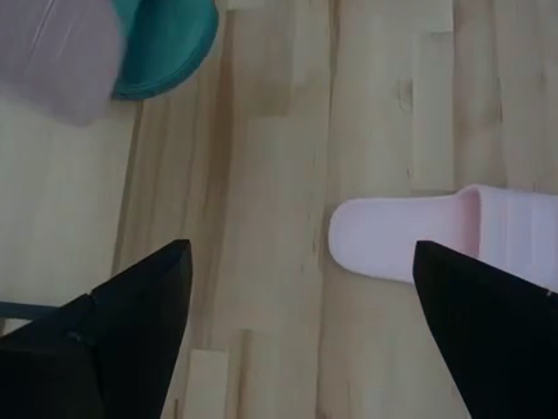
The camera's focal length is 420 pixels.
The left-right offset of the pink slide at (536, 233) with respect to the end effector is 22.7cm right.
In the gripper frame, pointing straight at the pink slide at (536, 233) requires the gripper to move down.
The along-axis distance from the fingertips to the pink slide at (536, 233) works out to 23.4cm.
